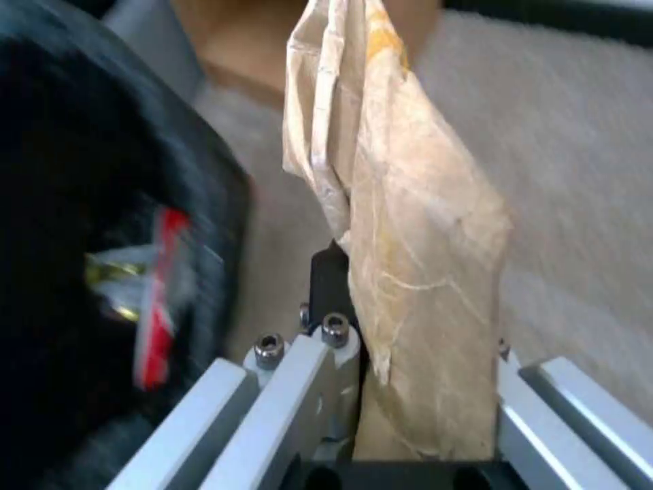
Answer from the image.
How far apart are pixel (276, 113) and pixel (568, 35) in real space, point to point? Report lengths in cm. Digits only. 53.7
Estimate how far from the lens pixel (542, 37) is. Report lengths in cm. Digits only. 59.2
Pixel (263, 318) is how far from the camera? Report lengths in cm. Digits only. 50.0
